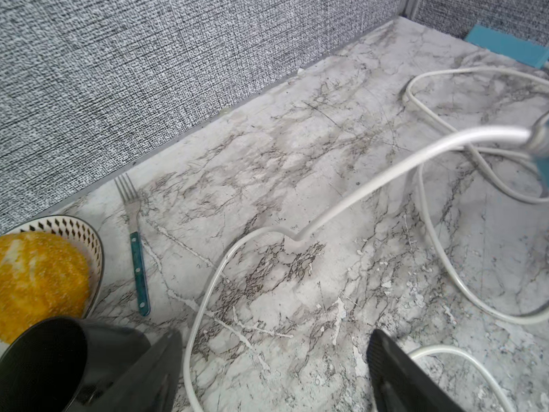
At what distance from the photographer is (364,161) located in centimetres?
37.5

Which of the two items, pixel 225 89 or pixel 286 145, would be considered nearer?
pixel 286 145

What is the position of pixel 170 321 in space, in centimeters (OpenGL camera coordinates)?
(-12.6, -13.1, -27.1)

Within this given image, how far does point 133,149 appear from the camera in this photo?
427 millimetres

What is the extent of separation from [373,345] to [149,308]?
27.8 centimetres

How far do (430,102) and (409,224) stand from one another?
0.257 metres

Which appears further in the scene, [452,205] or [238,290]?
[452,205]

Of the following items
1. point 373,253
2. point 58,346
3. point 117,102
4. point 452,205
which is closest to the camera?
point 58,346

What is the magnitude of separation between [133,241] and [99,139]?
0.651 feet

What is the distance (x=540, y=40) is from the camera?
489 mm

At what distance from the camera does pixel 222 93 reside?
47.0 cm

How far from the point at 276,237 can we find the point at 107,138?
33.8 centimetres

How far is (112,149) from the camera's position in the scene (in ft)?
1.338

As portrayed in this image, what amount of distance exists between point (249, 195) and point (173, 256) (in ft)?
0.443

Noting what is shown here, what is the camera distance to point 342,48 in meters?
0.542

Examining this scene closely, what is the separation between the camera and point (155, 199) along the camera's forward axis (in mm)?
362

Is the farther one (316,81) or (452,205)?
(316,81)

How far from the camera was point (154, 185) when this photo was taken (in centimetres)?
37.5

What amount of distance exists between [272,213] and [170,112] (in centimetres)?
27.8

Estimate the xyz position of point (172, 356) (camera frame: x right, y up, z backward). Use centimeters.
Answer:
(-3.7, -5.1, -8.1)

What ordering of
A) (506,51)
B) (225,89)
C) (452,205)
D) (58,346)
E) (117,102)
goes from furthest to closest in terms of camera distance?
1. (506,51)
2. (225,89)
3. (117,102)
4. (452,205)
5. (58,346)

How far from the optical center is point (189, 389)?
236 millimetres

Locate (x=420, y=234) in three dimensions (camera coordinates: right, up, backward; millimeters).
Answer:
(192, -35, -309)
